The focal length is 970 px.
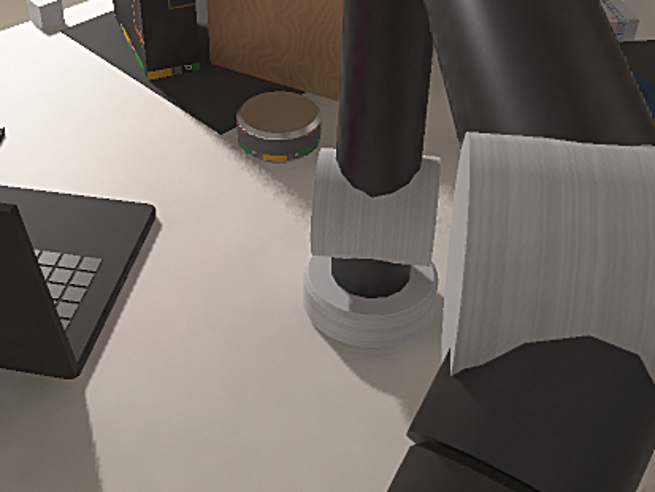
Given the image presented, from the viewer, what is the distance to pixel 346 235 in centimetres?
71.0

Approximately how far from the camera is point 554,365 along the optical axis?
0.265m

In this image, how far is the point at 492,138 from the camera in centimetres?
29.3

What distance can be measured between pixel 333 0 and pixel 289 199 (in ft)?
0.703

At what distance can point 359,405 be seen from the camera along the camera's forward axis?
0.724 metres

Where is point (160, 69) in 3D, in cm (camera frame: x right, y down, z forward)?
(-18.6, -19.7, 106.2)

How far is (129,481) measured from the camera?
665 mm

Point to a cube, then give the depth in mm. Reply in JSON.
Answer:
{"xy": [45, 10], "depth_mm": 1143}

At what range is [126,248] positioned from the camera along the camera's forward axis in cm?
83.2

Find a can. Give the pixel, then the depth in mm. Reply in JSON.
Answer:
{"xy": [278, 126], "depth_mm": 941}

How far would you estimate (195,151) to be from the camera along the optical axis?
3.169 ft

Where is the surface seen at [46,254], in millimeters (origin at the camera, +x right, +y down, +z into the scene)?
(-243, 8, 821)

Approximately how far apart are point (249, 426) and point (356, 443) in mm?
78

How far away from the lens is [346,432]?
0.704 m

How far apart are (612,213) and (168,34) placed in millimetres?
841
